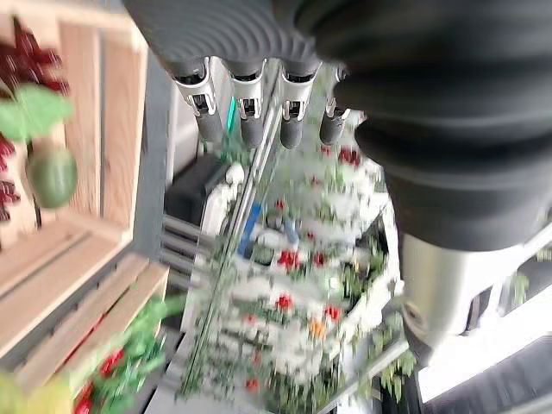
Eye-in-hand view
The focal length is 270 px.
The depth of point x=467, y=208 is 2.5 inches.
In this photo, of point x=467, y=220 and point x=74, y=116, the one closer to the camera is point x=467, y=220.
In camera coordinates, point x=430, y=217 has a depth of 2.9 inches.
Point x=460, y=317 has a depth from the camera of 3.9 inches.
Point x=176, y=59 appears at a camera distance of 3.2 inches.
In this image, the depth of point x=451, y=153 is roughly 2.3 inches.
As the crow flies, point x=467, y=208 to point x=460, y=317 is 2.2 inches.
